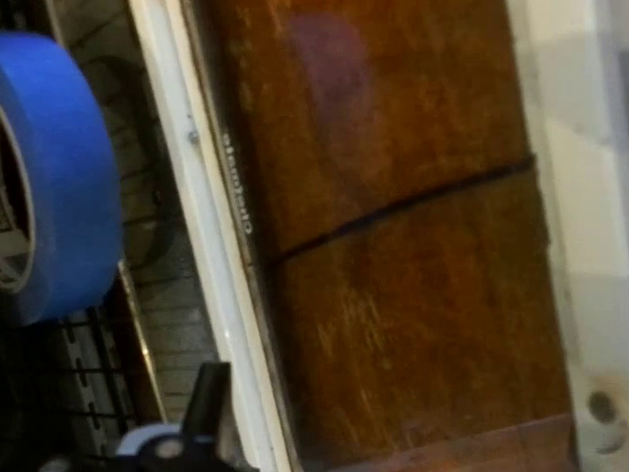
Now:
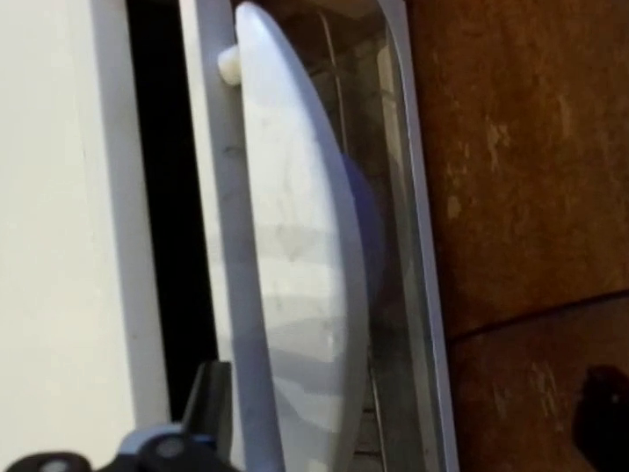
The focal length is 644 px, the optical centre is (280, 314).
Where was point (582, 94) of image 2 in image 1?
out of view
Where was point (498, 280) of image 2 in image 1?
[304, 188]
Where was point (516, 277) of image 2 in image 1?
[321, 182]
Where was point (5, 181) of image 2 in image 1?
out of view
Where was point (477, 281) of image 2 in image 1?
[283, 191]
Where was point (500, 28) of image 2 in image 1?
out of view
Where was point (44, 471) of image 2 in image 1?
on the gripper
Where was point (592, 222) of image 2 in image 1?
[394, 100]
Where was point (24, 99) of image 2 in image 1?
out of view
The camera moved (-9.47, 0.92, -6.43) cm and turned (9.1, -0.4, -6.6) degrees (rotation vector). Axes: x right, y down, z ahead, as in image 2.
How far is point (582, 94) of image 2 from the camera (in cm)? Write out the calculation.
Match in image 1: out of view, so can't triangulate
Depth: about 29.1 cm
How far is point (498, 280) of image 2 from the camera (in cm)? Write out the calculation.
Match in image 1: (304, 188)
Lens distortion: small
Corrected for the turn = (304, 188) rotated by (-9.1, 0.4, 6.6) degrees = (316, 295)
Shift in x = 316 - 498 = -182 px
Pixels from centre = 316 - 280 = 36 px
Depth = (focal length * move right - pixels from centre * move ahead) / shift = (644 * (-9.47) - 36 * (-6.43)) / (-182) = (-6098.68 - (-231.48)) / (-182) = -5867.2 / (-182) = 32.2 cm
